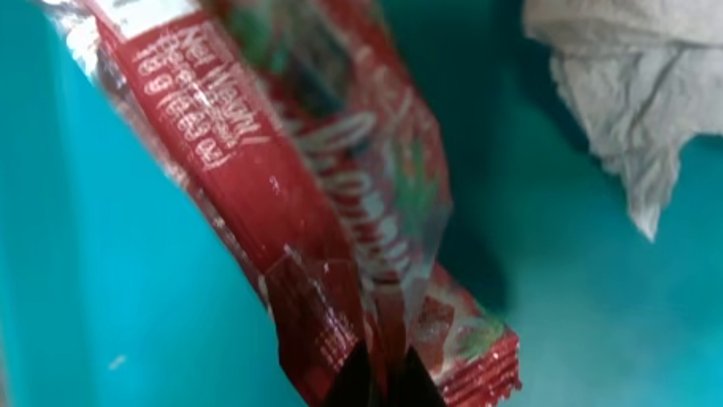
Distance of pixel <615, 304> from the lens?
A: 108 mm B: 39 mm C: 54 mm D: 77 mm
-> A
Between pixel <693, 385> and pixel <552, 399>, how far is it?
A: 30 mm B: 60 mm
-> A
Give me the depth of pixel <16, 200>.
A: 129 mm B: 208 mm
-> A
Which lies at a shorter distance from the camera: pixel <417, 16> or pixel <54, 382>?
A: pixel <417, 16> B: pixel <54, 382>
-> A
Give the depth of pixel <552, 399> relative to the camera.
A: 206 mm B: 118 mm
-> B
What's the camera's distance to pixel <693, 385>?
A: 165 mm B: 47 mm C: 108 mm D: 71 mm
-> C
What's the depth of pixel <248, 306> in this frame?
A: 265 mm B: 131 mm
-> B
